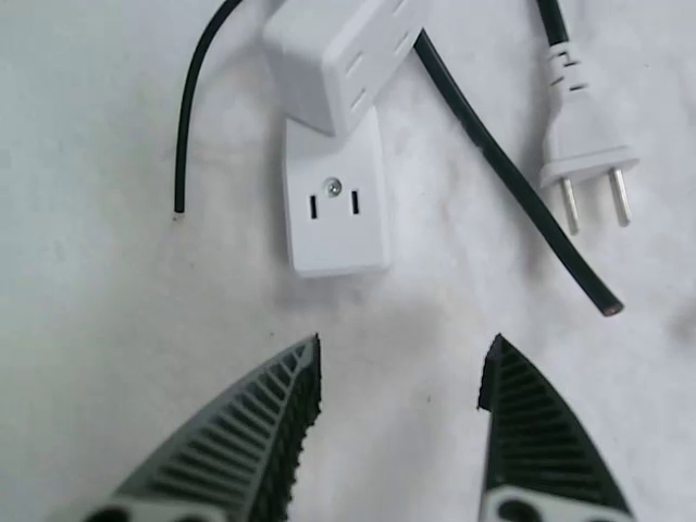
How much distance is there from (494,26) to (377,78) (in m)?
0.046

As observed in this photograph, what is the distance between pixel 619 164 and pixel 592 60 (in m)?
0.033

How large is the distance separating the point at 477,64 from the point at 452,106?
0.014 m

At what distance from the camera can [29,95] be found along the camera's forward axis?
7.60 inches

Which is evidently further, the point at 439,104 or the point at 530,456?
the point at 439,104

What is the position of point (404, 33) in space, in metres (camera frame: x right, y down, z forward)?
(0.014, -0.059, 0.128)

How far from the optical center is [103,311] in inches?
7.07

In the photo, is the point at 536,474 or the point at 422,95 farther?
the point at 422,95

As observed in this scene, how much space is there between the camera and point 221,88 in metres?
0.170

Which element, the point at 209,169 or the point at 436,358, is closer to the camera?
the point at 436,358

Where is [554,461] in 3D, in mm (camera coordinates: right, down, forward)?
(35, 34, 85)

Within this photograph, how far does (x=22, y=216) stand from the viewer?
19.2 centimetres

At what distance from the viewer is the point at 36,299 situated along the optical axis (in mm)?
188

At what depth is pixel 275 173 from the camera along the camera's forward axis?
164mm

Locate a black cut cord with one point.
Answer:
[511,181]

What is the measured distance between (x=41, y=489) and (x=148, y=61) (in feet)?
0.538

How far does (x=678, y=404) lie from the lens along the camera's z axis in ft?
0.425

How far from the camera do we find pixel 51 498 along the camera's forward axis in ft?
0.599
